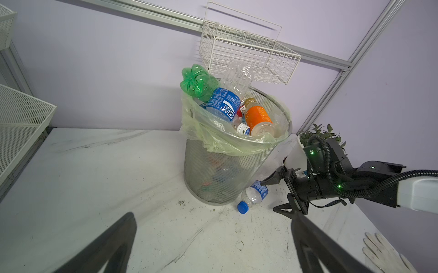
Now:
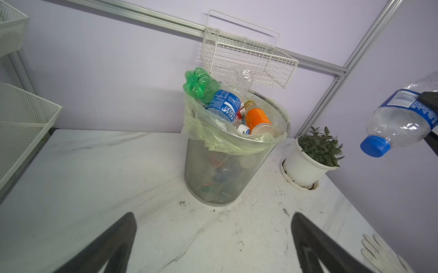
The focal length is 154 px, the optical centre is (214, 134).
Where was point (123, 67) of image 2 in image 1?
[119, 64]
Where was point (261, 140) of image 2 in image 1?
[262, 141]
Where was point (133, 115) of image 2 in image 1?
[131, 113]
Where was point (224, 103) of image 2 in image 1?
[222, 102]
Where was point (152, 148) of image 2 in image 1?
[151, 146]
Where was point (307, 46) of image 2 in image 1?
[311, 39]
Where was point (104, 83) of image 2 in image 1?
[100, 81]
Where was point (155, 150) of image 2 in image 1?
[155, 149]
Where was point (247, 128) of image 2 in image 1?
[247, 127]
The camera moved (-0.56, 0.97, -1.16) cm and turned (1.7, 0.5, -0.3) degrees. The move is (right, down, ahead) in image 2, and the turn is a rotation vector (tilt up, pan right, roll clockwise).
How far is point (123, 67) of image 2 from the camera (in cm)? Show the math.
Same point in image 1: (119, 64)
Lens distortion: small, but non-square pixels can throw off triangulation
Depth by eye ≈ 50.4 cm
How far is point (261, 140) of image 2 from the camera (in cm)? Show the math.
Same point in image 1: (262, 141)
Lens distortion: small
Corrected for the turn = (262, 141) rotated by (-1.7, -0.5, 0.3) degrees = (261, 146)
Disparity in y = 146 − 140 = 6 px, too small to triangulate
Depth by eye ≈ 29.3 cm
